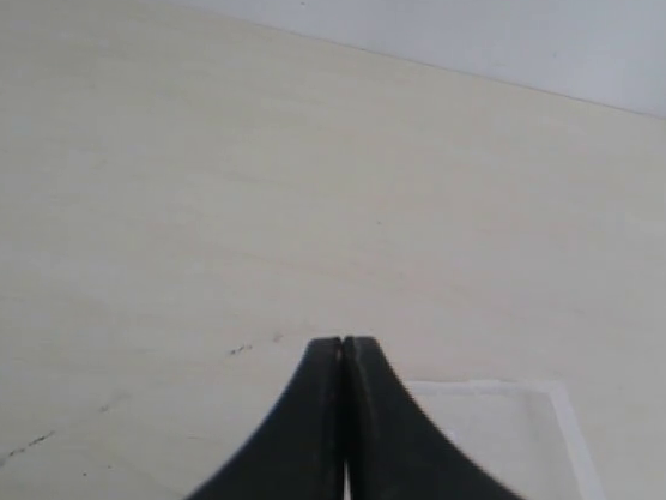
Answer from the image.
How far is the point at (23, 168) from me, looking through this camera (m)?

That's 0.420 m.

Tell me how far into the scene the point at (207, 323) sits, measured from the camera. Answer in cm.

About 37.6 cm from the camera.

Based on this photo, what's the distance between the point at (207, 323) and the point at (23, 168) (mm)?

Roughly 180 mm.

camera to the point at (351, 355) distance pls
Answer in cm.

Close to 10.7 cm.

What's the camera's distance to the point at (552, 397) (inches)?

The point at (552, 397) sits about 15.5 in away.

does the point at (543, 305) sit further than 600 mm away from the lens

Nope

